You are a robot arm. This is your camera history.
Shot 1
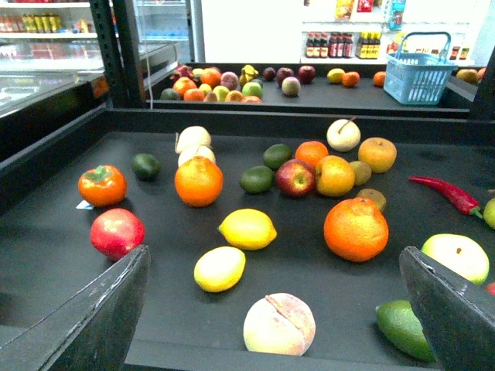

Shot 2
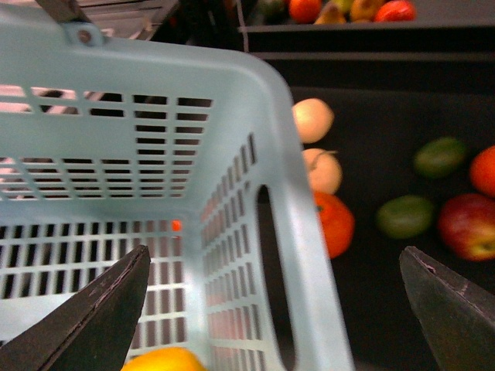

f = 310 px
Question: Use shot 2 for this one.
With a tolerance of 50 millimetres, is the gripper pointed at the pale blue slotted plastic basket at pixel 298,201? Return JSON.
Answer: {"result": true}

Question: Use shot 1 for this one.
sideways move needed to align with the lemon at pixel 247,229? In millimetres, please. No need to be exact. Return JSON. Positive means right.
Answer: {"right_mm": -8}

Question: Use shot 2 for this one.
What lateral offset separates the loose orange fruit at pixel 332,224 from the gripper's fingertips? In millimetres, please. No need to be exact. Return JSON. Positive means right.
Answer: {"right_mm": 101}

